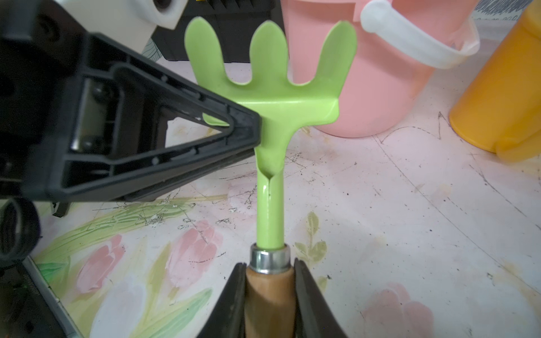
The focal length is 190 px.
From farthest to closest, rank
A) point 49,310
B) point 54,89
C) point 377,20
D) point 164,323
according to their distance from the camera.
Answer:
1. point 49,310
2. point 164,323
3. point 377,20
4. point 54,89

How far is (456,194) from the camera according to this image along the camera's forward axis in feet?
0.701

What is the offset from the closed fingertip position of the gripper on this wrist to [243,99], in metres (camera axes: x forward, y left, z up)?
(0.003, 0.013, 0.082)

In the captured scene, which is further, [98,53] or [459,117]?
[459,117]

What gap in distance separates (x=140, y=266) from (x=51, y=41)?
9.73 inches

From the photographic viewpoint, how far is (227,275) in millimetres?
214

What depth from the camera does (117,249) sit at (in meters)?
0.255

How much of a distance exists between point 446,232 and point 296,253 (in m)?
0.158

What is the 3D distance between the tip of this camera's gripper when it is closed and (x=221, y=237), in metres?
0.158

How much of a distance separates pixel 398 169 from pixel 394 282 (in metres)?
0.126

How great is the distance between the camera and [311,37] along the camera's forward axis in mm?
178

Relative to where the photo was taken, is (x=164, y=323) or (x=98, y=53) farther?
(x=164, y=323)

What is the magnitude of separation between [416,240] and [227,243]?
20.9 centimetres

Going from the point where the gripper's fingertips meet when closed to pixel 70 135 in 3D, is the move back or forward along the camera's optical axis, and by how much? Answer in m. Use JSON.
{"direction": "back", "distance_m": 0.026}

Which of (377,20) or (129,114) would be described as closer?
(129,114)

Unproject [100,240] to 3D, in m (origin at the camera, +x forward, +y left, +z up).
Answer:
(0.267, 0.236, -0.099)

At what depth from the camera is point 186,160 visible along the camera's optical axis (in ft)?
0.271

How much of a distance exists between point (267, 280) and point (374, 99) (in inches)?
8.09

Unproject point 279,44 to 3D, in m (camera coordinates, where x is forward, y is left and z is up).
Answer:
(0.080, -0.005, 0.047)

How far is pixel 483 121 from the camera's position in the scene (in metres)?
0.219

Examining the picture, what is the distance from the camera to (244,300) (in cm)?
7.0

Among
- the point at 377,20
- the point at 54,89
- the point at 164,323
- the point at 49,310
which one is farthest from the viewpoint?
the point at 49,310

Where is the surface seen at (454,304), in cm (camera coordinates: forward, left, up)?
(16.7, -16.5, -11.6)

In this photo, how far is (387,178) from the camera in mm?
238

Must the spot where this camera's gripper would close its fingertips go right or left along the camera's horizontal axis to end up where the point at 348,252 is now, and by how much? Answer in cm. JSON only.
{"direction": "right", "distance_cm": 8.6}

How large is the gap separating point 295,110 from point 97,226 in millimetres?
344

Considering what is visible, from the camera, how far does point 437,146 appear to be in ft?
0.814
